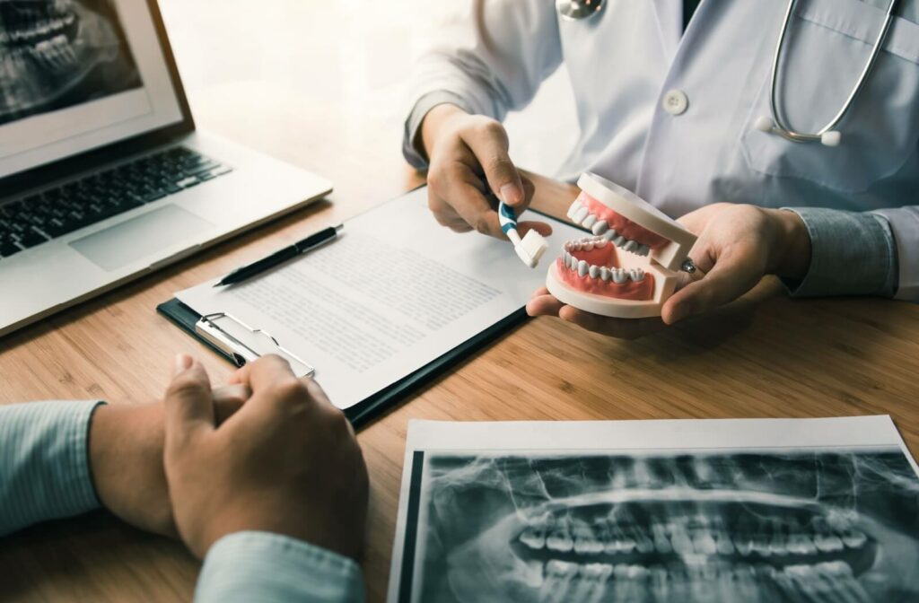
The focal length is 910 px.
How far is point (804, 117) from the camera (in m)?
0.753
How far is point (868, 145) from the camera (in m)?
0.761
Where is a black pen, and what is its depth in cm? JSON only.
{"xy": [281, 256], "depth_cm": 73.8}
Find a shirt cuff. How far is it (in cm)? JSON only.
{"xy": [846, 255], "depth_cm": 68.7}
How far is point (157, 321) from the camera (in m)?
0.685
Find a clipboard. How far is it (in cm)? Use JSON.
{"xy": [404, 381], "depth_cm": 61.7}
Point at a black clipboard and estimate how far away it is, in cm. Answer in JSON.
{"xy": [395, 387], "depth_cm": 61.2}
